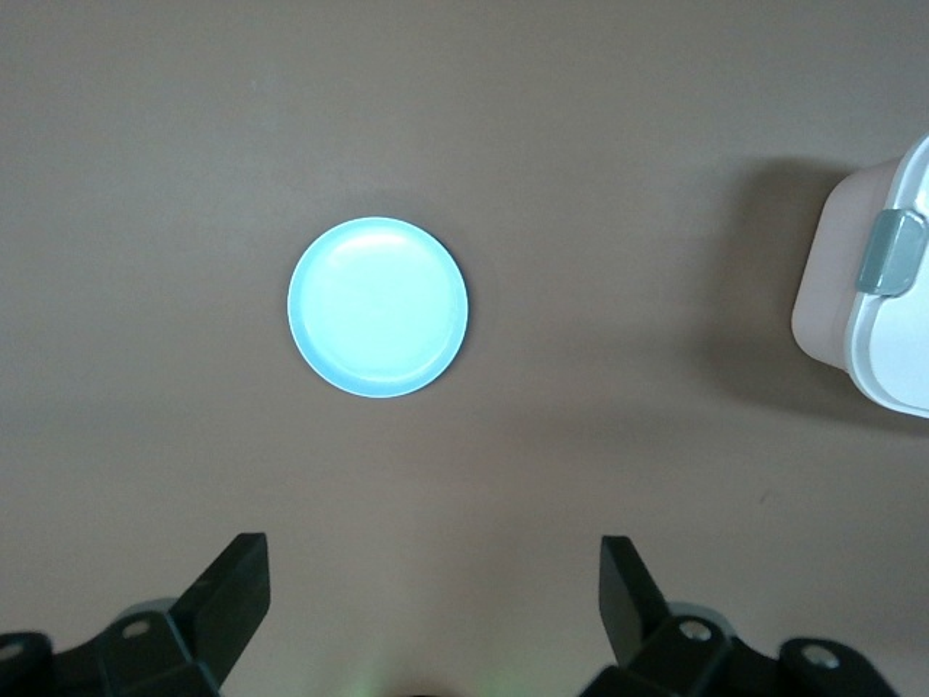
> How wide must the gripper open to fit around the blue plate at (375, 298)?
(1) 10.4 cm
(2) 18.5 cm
(2) 18.5 cm
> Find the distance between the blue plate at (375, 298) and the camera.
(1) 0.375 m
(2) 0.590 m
(2) 0.590 m
